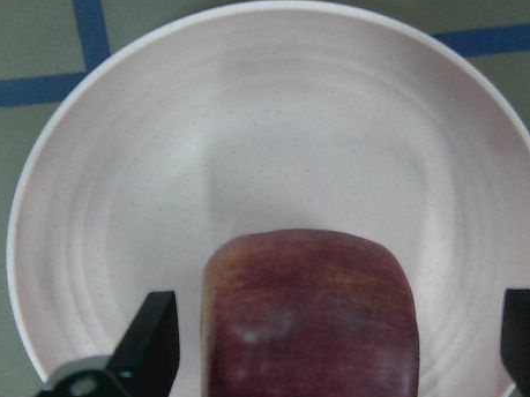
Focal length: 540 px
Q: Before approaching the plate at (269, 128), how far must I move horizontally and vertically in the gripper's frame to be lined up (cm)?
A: The gripper should go 2.4 centimetres to the left and 4.5 centimetres up.
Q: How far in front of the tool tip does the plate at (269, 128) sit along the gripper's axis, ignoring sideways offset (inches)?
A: It's 2.0 inches.
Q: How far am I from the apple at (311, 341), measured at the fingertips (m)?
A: 0.018 metres from the fingertips.
